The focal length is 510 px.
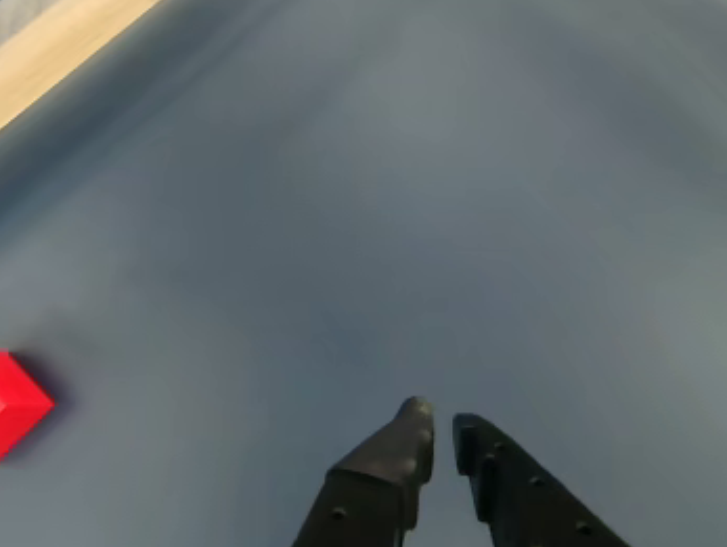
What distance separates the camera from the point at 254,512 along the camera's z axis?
190mm

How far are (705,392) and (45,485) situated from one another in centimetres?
25.5

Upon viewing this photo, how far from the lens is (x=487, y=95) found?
0.236 meters

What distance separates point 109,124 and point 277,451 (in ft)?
0.517

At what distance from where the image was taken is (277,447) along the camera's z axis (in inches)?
7.72

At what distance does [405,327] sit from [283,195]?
0.251ft

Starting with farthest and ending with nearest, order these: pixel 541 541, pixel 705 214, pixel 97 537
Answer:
pixel 705 214, pixel 97 537, pixel 541 541

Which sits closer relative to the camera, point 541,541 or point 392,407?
point 541,541

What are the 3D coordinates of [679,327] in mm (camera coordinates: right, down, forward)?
(130, 23, 212)

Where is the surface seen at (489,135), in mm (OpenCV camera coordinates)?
(56, -62, 231)

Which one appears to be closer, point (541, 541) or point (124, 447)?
point (541, 541)

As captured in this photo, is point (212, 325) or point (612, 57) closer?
point (212, 325)

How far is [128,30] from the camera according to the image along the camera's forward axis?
0.787ft

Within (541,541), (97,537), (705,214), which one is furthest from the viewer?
(705,214)

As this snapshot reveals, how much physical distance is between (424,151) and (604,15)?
11.6 cm

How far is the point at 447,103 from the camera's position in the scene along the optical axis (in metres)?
0.234

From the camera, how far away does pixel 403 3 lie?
246mm

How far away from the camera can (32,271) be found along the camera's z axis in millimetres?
209

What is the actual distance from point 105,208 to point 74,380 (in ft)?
0.232

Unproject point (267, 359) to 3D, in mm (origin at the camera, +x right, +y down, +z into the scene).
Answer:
(-38, 34, 204)

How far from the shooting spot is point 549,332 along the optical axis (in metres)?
0.210

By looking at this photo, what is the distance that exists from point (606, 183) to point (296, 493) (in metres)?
0.182

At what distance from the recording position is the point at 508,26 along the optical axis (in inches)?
9.64
